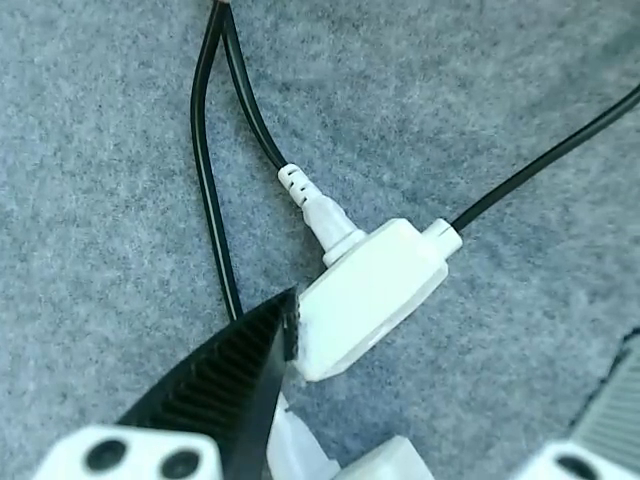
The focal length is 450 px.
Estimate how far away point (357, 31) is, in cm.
17.7
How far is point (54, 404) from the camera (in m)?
0.19
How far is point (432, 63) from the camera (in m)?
0.17
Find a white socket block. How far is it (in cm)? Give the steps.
Pixel: (370, 290)
Endpoints: (340, 259), (397, 324)
Apparent span = √((397 − 340)² + (324 − 259)²) = 86 px
Actual span ≈ 2.5 cm
Distance from the camera = focal length × actual span / apparent span = 450 × 2.5 / 86 = 13.1 cm
